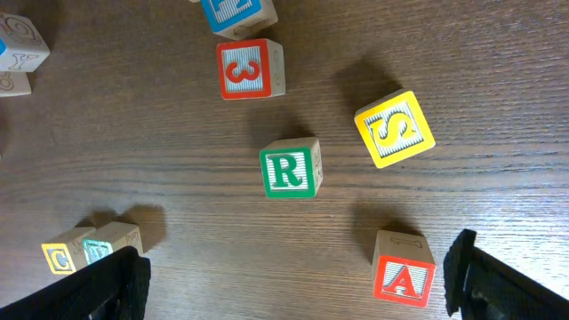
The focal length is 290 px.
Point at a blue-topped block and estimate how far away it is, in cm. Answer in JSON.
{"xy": [237, 17], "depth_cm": 15.1}
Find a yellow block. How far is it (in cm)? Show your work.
Pixel: (392, 124)
Edge pixels: (381, 99), (406, 158)
Size in the image = sqrt((406 - 381)^2 + (158 - 99)^2) = 64 px
Physical size ≈ 3.3 cm
Distance = focal length * physical size / size in the image = 290 * 3.3 / 64 = 15.0 cm
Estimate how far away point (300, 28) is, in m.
0.173
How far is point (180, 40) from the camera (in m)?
0.195
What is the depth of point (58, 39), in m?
0.222
